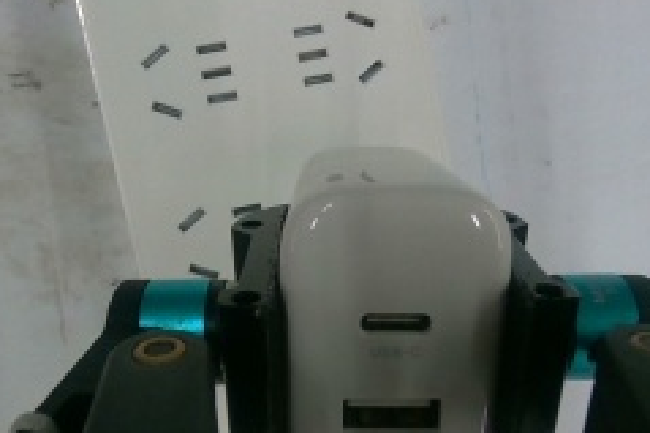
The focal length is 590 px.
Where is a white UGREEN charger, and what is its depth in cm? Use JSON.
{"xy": [395, 238], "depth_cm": 8.2}
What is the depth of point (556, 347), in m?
0.08
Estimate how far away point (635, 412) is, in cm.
6.4
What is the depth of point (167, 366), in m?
0.07
